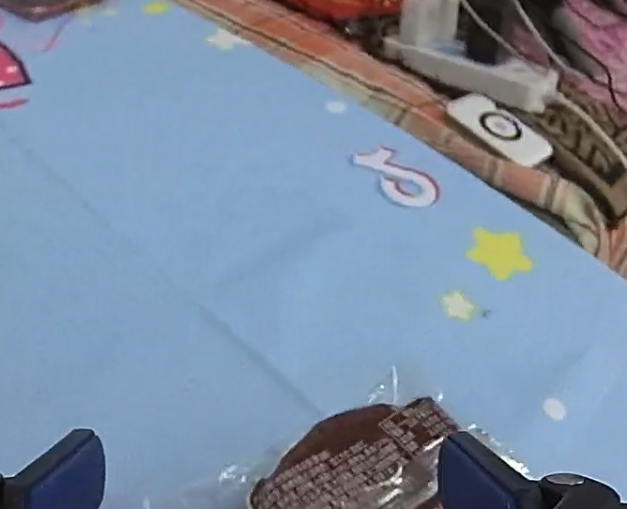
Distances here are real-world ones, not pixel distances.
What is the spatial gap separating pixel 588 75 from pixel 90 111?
65.1 centimetres

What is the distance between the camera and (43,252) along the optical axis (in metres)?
0.298

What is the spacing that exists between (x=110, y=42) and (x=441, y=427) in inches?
14.34

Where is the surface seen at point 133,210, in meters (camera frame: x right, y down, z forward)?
(-0.087, -0.021, 0.331)

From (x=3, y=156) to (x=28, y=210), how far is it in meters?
0.051

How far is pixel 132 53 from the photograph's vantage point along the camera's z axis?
0.456 meters

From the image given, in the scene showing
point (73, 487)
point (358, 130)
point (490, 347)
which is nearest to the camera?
point (73, 487)

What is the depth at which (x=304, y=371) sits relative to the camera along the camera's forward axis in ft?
0.903

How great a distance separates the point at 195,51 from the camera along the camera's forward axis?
1.546 ft

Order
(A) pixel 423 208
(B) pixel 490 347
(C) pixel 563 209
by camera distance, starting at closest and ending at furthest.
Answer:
(B) pixel 490 347, (A) pixel 423 208, (C) pixel 563 209

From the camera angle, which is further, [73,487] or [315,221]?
[315,221]

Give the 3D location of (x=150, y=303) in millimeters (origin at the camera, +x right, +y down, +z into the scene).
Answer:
(-68, 20, 287)

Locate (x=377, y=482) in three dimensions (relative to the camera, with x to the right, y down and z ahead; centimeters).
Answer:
(2.0, 7.0, 20.7)

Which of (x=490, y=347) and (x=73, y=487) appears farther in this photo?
(x=490, y=347)

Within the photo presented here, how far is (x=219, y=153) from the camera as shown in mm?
379

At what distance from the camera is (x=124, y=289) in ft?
0.952

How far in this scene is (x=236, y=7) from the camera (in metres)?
0.744

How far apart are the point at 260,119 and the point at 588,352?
23.0cm

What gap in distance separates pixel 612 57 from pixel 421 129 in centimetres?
47.6

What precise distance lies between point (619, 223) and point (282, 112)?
1.129 ft

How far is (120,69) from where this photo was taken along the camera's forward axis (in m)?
0.435

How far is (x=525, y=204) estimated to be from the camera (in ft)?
1.807

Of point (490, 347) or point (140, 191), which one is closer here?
point (490, 347)
